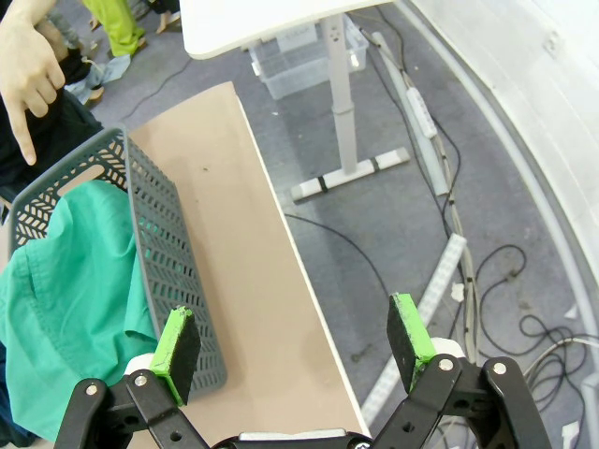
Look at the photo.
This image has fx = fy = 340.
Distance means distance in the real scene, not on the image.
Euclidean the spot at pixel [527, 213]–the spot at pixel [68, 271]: 1.46m
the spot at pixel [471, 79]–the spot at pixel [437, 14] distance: 0.40m
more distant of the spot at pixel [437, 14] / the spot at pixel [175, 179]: The spot at pixel [437, 14]
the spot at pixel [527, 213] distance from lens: 1.17m
